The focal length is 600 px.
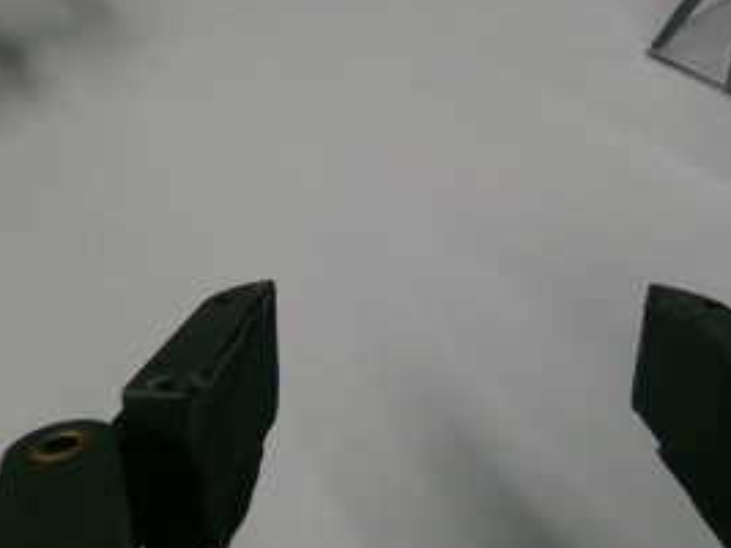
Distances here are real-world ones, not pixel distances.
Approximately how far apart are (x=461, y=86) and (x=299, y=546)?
0.630 feet

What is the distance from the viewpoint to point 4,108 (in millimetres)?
362

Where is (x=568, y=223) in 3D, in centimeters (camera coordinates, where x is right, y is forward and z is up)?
(6.7, 19.4, 1.7)

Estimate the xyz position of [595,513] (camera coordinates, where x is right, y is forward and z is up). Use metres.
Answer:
(0.055, 0.139, -0.057)

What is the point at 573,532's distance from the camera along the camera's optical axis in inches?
5.41

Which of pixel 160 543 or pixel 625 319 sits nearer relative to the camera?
pixel 160 543

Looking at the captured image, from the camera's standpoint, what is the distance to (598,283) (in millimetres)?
177

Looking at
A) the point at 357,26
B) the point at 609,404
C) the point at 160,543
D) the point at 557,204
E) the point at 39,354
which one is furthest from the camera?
the point at 357,26

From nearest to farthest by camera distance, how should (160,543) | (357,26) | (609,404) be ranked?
(160,543), (609,404), (357,26)

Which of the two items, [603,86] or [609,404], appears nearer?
[609,404]

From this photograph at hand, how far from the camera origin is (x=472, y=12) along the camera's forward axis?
291mm

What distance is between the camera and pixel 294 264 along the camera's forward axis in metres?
0.218

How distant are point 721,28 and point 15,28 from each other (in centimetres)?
45.0

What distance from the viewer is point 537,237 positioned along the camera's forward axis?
0.636ft

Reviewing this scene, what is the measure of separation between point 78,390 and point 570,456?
163mm

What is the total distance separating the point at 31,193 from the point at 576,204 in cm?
25.4

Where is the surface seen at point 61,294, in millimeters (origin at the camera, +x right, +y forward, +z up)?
(-121, 244, -8)

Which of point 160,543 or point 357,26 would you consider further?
point 357,26

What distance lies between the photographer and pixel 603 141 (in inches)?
8.39

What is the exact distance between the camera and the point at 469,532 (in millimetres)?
144

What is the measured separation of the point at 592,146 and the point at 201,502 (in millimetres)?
191

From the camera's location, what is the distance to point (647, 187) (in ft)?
0.636

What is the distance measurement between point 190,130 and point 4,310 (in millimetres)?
114
